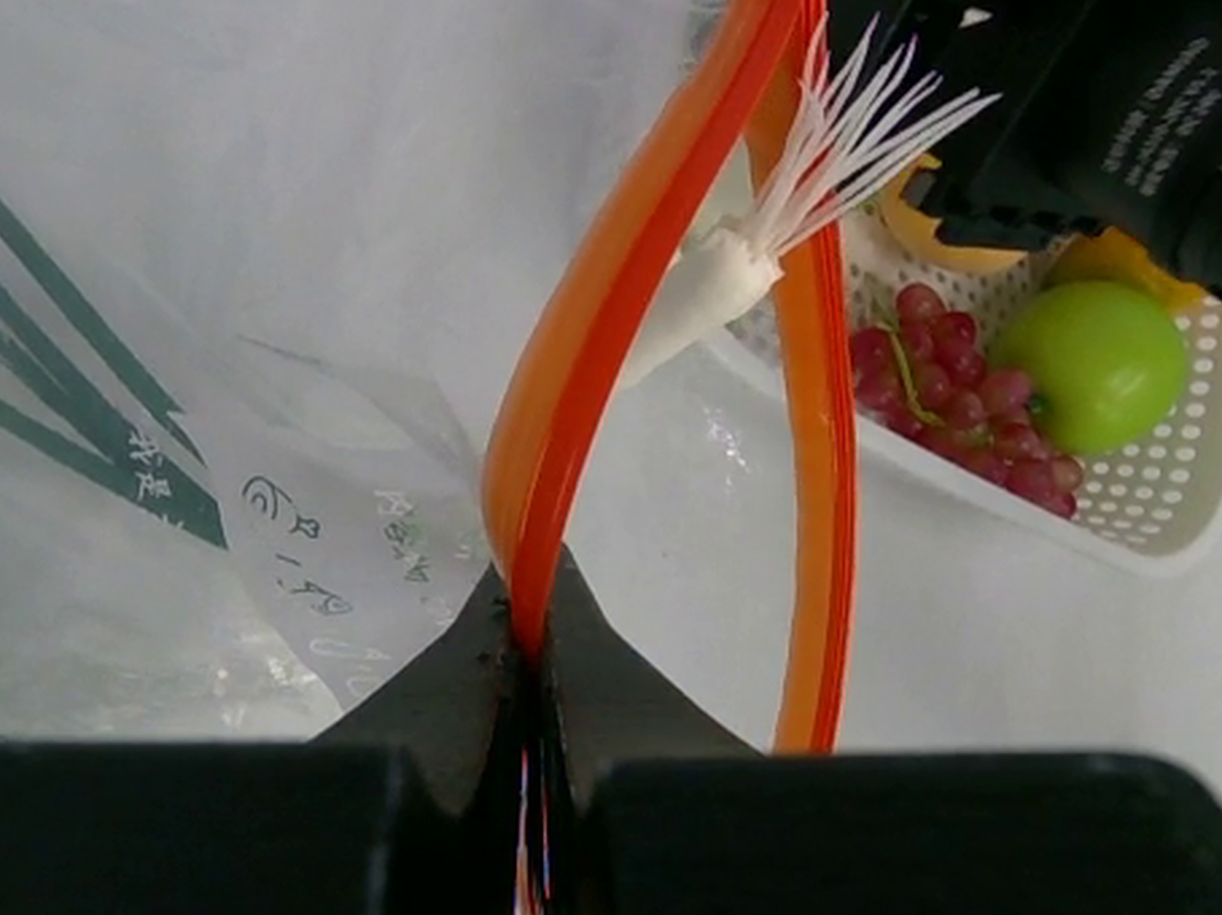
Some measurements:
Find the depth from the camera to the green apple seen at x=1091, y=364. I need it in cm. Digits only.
46.6

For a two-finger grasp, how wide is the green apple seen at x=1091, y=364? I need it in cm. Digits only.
7.5

